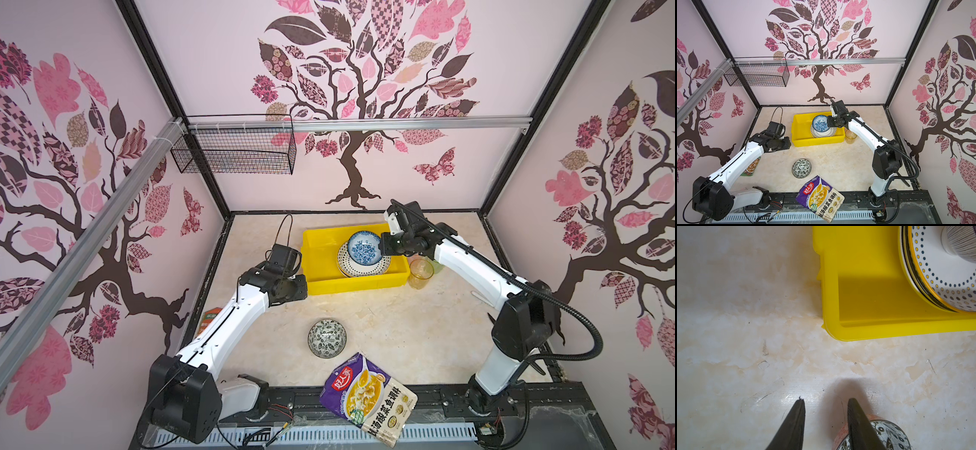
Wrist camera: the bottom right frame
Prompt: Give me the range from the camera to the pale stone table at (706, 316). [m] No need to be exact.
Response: 0.19 metres.

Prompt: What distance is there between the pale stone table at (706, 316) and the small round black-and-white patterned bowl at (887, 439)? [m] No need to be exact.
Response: 0.31 metres.

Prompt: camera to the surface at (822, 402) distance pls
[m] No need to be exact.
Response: 0.24 metres.

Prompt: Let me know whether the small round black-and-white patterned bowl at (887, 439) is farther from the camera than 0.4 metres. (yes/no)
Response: No.

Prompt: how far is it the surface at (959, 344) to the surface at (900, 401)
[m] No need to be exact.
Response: 0.16 metres.

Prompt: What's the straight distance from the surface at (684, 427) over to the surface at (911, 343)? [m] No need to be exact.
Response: 0.36 metres.

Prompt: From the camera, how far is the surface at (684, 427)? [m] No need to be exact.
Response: 0.20 metres.

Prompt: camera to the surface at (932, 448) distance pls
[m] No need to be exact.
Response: 0.29 metres.

